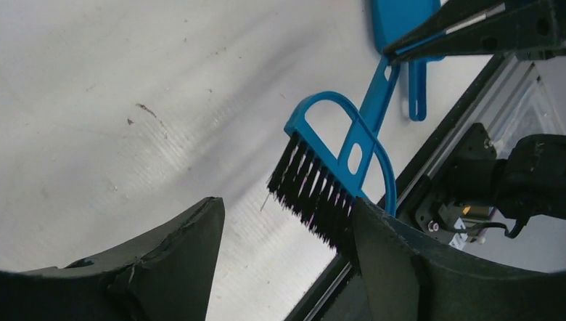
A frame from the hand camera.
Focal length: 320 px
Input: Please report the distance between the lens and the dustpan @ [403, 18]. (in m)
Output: 0.389 m
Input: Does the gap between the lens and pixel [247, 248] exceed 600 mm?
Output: no
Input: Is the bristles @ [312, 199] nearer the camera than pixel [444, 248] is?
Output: no
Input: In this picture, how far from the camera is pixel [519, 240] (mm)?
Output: 490 mm
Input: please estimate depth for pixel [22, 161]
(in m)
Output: 0.223 m
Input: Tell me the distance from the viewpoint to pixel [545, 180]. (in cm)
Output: 30.6 cm
